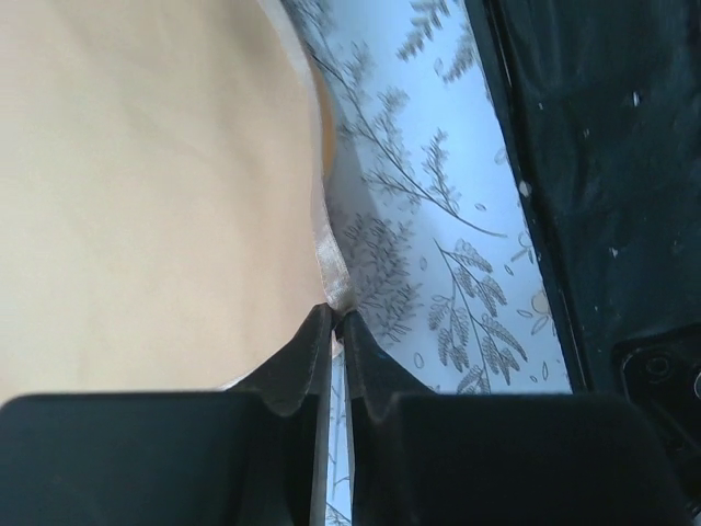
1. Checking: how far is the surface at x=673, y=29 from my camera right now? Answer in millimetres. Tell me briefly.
Seen from the camera, the surface at x=673, y=29 lies at a depth of 153 mm.
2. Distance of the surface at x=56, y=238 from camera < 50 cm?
Yes
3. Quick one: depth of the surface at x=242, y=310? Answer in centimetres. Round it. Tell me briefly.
The range from the camera to the surface at x=242, y=310 is 21 cm.
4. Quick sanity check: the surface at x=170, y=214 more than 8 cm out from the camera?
Yes
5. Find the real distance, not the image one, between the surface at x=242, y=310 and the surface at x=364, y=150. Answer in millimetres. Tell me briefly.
Straight-line distance, the surface at x=242, y=310 to the surface at x=364, y=150: 94 mm.
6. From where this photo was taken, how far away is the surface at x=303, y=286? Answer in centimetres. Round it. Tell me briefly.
Relative to the camera, the surface at x=303, y=286 sits at a depth of 20 cm.
